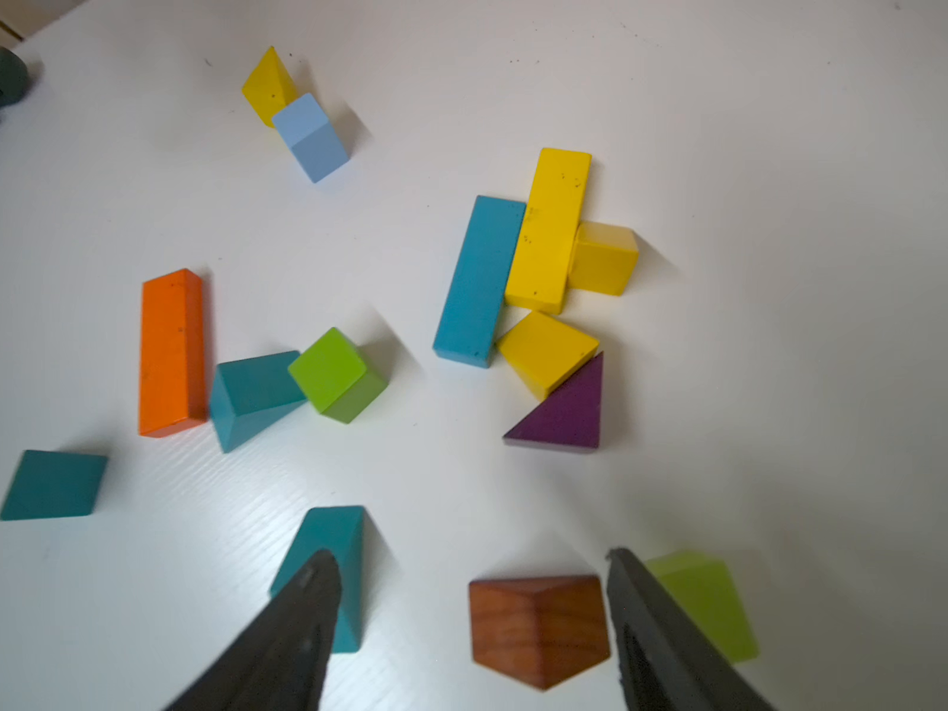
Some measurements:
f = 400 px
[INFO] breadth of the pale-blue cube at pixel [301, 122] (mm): 29
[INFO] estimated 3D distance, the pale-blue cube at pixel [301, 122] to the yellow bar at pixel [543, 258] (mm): 170
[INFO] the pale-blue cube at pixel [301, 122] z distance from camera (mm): 247
